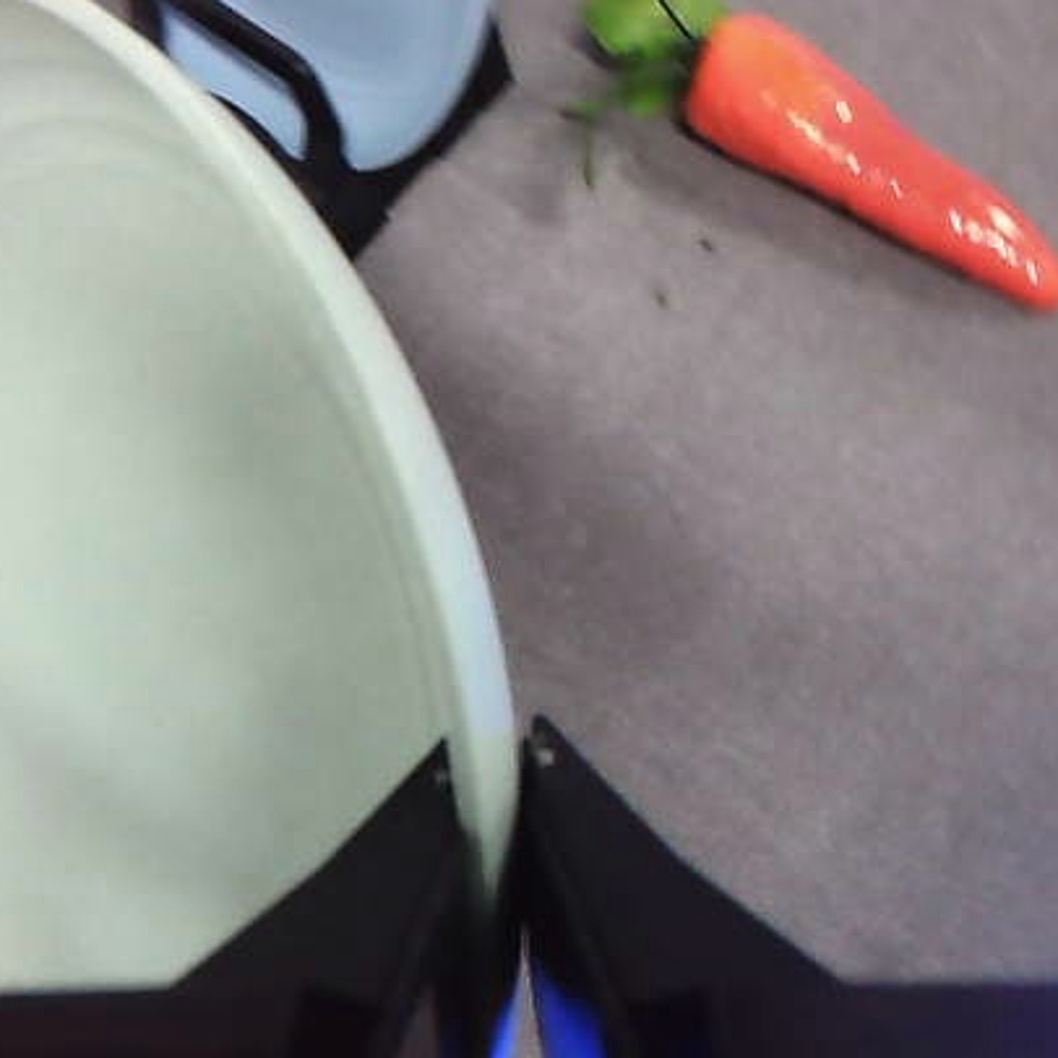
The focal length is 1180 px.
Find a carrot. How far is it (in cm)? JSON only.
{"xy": [770, 100], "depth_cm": 37.6}
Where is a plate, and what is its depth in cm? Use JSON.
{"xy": [102, 585], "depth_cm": 18.9}
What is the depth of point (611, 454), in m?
0.39
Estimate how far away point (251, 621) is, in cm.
16.9
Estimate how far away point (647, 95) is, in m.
0.43
